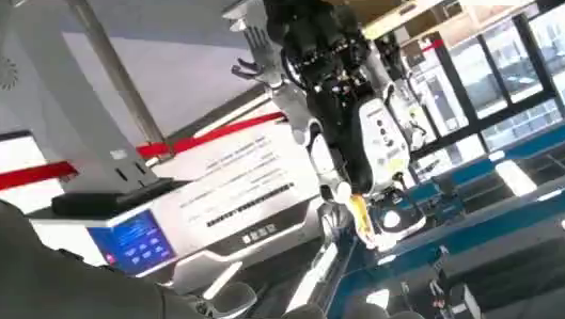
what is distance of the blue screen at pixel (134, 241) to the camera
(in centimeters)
871.9 centimeters
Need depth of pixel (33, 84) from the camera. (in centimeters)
133.7 centimeters
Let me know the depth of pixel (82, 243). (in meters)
3.780 meters
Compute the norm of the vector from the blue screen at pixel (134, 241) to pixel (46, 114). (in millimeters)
7850 millimeters
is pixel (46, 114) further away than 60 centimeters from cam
yep
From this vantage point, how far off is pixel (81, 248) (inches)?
147.5 inches
